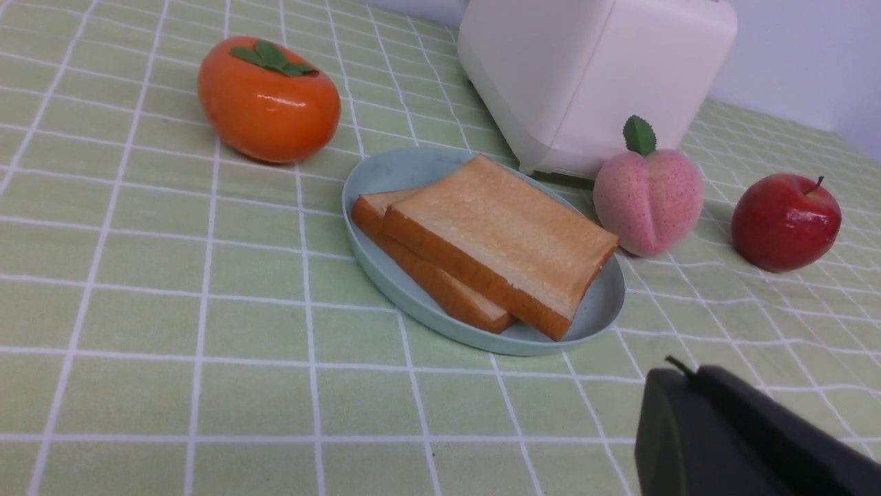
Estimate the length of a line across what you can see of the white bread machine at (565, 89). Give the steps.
Real size ≈ 20.5 cm
Opposite edges: (476, 89), (709, 89)
Apparent size = 709 − 476 = 233 px
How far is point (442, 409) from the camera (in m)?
0.290
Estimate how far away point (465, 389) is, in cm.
30.6
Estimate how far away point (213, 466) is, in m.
0.228
